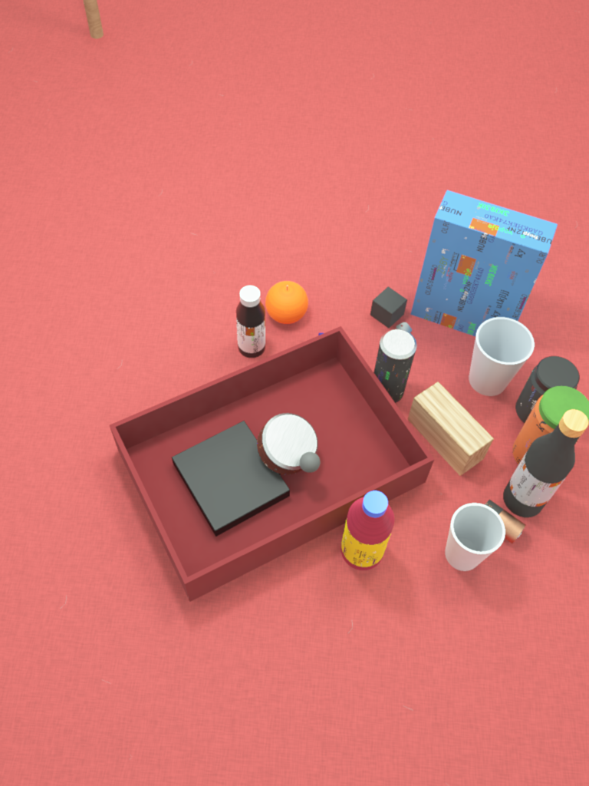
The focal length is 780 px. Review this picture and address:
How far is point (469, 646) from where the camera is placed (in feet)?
3.394

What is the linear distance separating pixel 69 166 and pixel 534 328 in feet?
2.973

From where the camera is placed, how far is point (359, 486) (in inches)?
45.24

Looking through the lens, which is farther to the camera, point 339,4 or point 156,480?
point 339,4

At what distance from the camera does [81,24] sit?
1718 mm

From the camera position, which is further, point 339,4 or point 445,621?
point 339,4

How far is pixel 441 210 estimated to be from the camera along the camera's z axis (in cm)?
113.5

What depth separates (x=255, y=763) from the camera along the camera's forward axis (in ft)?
3.129

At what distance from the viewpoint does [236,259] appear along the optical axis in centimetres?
137.5

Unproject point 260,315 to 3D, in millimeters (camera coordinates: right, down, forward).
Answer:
(-52, -118, 1185)

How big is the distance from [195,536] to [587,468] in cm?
59.1

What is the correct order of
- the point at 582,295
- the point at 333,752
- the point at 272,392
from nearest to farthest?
the point at 333,752 → the point at 272,392 → the point at 582,295

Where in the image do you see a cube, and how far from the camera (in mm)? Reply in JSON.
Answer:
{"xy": [388, 307], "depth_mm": 1277}

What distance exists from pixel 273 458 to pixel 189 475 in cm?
12.6

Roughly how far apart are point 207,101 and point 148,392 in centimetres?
69.9

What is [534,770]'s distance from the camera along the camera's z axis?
0.958 metres

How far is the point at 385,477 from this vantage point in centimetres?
115.8

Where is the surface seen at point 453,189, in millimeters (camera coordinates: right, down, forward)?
(301, -383, 1481)
